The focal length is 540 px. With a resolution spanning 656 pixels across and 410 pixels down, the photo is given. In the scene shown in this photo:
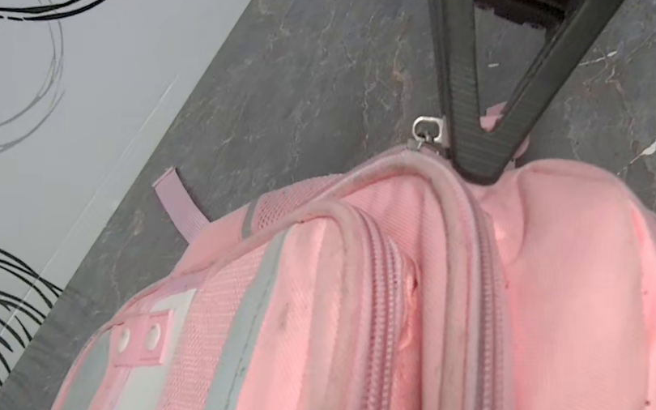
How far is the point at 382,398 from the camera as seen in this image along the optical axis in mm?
104

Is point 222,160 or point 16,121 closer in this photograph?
point 222,160

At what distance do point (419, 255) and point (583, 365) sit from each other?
44mm

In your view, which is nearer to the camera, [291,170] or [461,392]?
[461,392]

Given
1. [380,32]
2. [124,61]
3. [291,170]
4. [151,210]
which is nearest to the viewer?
[291,170]

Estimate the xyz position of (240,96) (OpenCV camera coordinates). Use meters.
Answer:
(-0.081, -0.098, 0.612)

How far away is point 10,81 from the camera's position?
0.617m

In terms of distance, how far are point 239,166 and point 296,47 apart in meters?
0.142

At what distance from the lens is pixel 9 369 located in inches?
23.86

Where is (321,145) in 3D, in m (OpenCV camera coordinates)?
(-0.001, -0.043, 0.482)

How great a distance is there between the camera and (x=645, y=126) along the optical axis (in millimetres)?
299

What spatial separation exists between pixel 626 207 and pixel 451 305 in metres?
0.058

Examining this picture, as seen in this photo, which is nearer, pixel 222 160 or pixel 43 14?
pixel 222 160

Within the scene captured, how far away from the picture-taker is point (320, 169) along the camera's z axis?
0.463 metres

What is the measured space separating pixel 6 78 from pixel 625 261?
62.3cm

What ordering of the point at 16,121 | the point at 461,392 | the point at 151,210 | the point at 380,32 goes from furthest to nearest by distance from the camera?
1. the point at 16,121
2. the point at 151,210
3. the point at 380,32
4. the point at 461,392

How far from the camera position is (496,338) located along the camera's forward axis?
106 millimetres

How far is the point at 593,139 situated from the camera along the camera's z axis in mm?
316

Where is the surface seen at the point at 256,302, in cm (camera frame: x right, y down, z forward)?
(-1.5, 2.1, 12.8)

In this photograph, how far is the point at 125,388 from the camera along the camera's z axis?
279mm

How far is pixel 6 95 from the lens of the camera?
61.4 centimetres

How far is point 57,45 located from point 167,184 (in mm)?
174

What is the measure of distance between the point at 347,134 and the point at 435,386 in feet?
1.240
